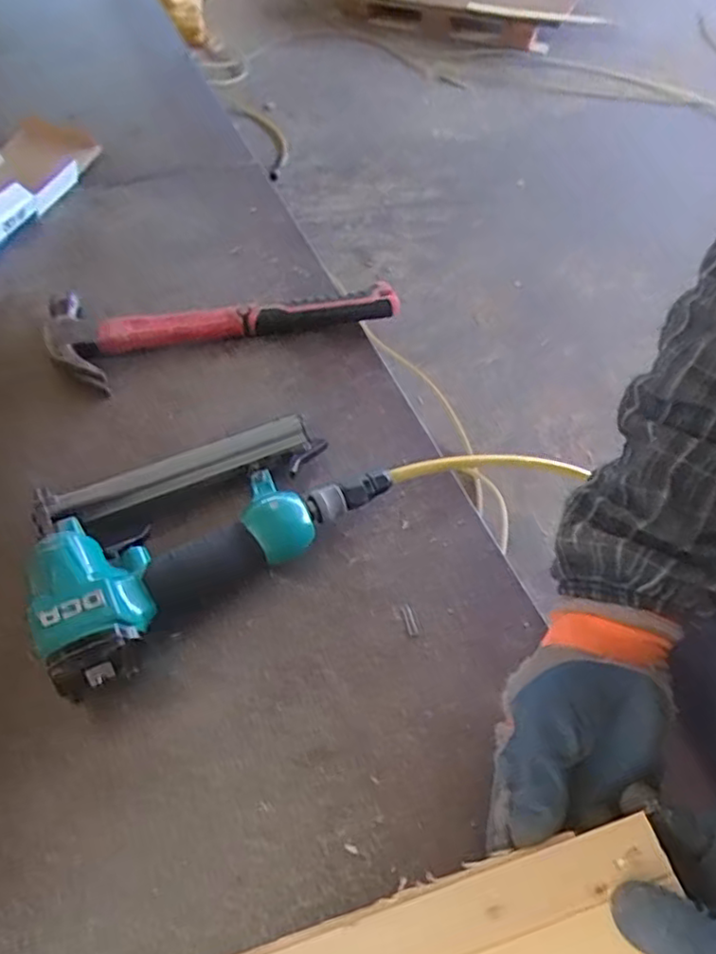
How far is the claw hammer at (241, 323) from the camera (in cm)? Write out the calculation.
Edges: (45, 323), (399, 311)
True span parallel to the image plane ≈ 34.2 cm
Span in the image = sqrt((399 - 45)^2 + (323 - 311)^2) = 354 px
Focal length ≈ 680 px
Depth = focal length * true span / span in the image = 680 * 34.2 / 354 = 65.7 cm
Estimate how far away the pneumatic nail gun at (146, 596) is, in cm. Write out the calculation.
Edges: (64, 697), (386, 473)
True span parallel to the image plane ≈ 29.1 cm
Span in the image = sqrt((386 - 64)^2 + (697 - 473)^2) = 392 px
Depth = focal length * true span / span in the image = 680 * 29.1 / 392 = 50.5 cm
